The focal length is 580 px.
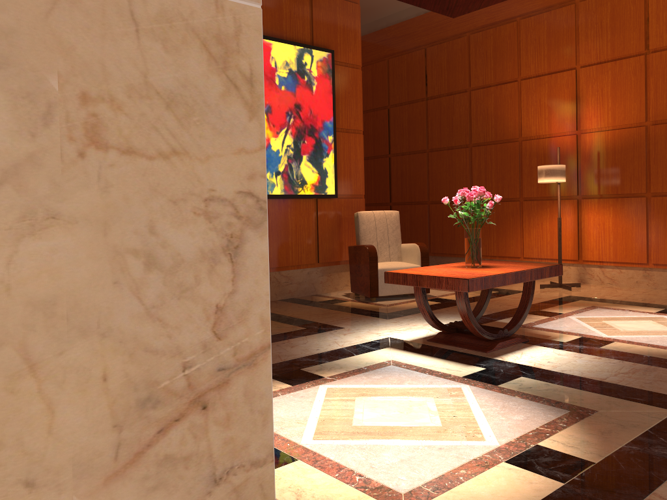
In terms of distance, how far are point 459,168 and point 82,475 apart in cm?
831

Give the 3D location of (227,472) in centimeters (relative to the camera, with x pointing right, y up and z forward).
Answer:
(-11, -25, 59)

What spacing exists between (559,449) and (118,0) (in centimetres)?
236

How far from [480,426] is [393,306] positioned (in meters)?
3.26

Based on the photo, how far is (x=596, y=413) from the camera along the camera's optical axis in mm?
2683

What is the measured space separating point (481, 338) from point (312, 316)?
1.78 m

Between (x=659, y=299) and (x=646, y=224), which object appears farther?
(x=646, y=224)

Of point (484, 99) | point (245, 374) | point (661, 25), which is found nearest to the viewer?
point (245, 374)

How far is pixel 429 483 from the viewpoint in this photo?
204cm

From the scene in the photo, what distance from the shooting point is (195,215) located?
57 centimetres

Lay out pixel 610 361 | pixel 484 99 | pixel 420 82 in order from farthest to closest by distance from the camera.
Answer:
1. pixel 420 82
2. pixel 484 99
3. pixel 610 361

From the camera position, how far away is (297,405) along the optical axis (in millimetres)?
2893

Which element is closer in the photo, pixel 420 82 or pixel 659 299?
pixel 659 299

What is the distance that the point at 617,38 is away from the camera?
6710 mm

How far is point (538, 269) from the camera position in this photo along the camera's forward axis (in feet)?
13.4

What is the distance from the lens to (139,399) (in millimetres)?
534

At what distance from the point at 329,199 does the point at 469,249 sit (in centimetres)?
289

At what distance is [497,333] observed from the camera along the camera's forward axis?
4.01 m

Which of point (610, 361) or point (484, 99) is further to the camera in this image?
point (484, 99)

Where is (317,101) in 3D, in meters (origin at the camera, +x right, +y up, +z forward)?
(-0.18, 1.45, 6.64)

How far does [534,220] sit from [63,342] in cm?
766

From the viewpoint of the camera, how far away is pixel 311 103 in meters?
6.58

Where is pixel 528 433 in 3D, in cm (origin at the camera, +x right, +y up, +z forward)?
(84, -88, 247)
